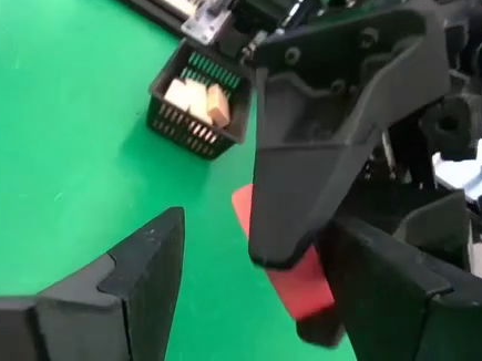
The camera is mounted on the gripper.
Is the block at 217,102 beyond where the jaws end up after a 26 centimetres advance along their pointing direction? Reply YES or NO.
YES

Gripper needs to go left or right to reach the block at 217,102?
Left

